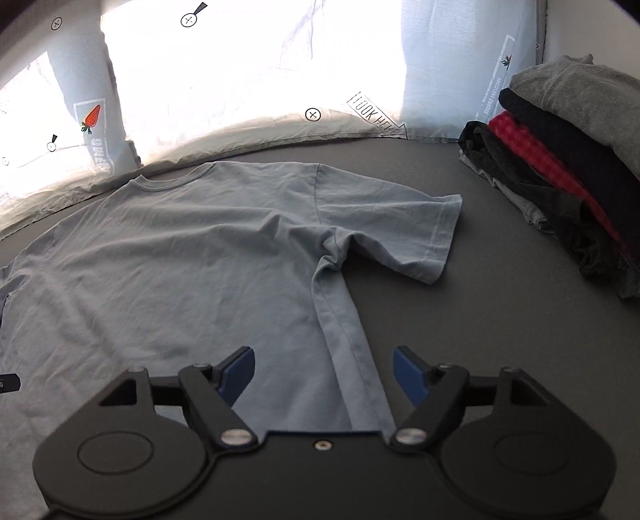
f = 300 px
Quick one: depth of the dark grey worktop near (500,320)? Reply in plain English.
Answer: Depth: 236 millimeters.
Which has more distance from the camera: the surface at (374,304) or the surface at (215,156)? Reply in plain English.
Answer: My answer is the surface at (215,156).
camera to the surface at (109,94) distance pls
Reply in plain English.
Answer: It's 356 millimeters away.
Looking at this photo, is the surface at (515,352) or the surface at (237,242) farther from where the picture was taken? Reply in plain English.
Answer: It would be the surface at (237,242).
Say how far the dark grey worktop near (500,320) is from the surface at (359,322). Reply in plain English.
Answer: Looks like 130 millimeters.
Is the surface at (345,349) less than 420 millimeters away from where the picture was taken? Reply YES or NO.
Answer: YES
What's the depth of the surface at (359,322) in this frame? Reply in plain English.
Answer: 244 millimeters.
